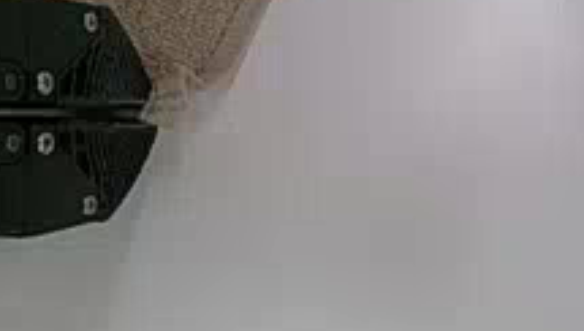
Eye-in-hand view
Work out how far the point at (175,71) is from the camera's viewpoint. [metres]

Roughly 0.213 m from the viewpoint.

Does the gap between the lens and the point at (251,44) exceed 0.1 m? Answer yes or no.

yes

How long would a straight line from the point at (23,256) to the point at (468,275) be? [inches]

I get 6.9 in.

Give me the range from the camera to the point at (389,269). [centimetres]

Somewhere near 24.4 cm.

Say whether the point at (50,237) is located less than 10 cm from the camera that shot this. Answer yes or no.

no

